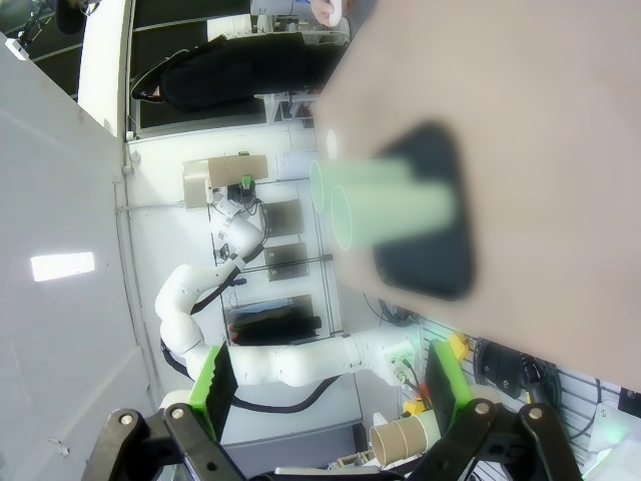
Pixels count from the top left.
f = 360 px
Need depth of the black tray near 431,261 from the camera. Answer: around 1.9 ft
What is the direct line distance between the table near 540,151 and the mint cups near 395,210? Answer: around 0.6 ft
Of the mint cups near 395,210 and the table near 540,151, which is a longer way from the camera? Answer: the mint cups
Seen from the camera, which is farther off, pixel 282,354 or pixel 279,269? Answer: pixel 279,269
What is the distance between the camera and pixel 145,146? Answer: around 13.1 ft
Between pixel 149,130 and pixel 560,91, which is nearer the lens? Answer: pixel 560,91
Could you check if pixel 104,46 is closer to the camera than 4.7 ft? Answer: no
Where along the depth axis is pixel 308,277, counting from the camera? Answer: around 13.7 ft
